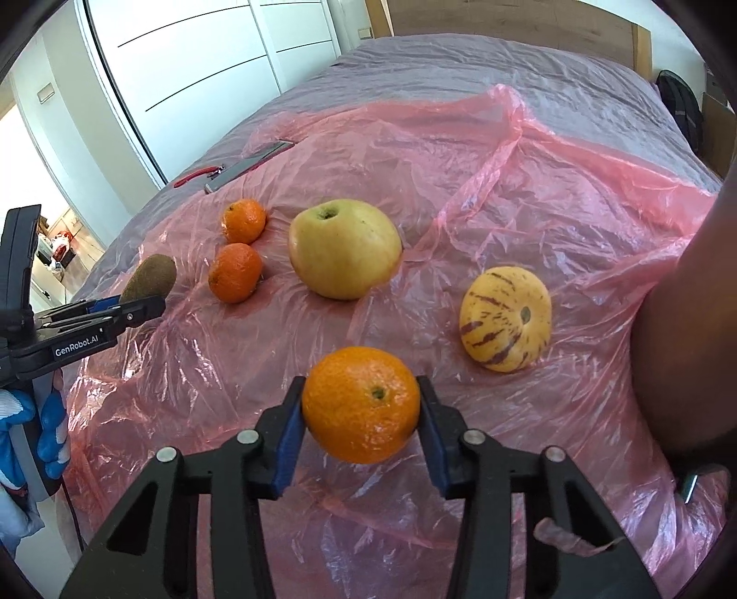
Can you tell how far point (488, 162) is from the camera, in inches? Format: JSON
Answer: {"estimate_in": 7.8}
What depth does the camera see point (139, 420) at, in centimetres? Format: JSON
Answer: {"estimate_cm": 15.1}
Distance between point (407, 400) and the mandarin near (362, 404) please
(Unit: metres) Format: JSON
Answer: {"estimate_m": 0.017}
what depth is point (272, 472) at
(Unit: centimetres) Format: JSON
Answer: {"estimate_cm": 6.6}
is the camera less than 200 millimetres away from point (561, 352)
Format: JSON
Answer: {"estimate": true}
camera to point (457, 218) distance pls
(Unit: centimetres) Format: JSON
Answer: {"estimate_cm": 18.4}
